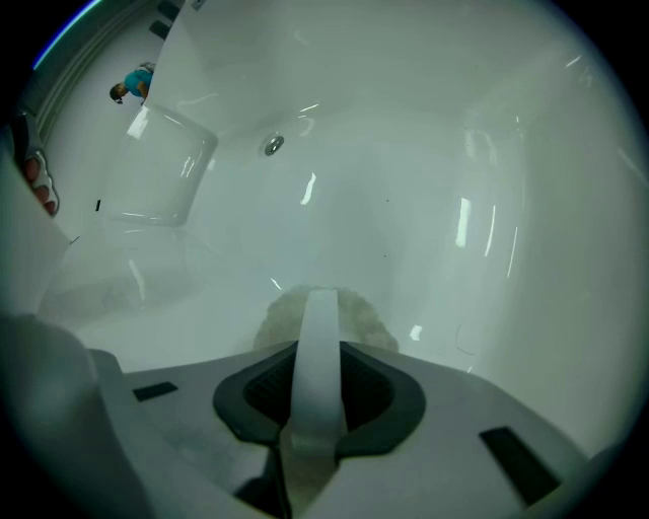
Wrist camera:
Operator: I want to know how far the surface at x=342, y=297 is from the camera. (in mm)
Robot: 247 millimeters.
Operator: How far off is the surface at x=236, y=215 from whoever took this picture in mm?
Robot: 390 millimeters.
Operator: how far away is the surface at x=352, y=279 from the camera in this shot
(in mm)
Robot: 245 millimeters.
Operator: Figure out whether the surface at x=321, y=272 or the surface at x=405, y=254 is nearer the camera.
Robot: The surface at x=405, y=254.
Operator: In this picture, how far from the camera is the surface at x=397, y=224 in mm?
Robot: 222 millimeters.
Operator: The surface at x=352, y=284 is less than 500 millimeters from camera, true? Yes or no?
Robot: Yes.
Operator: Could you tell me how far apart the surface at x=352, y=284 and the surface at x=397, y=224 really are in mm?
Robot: 118 millimeters.
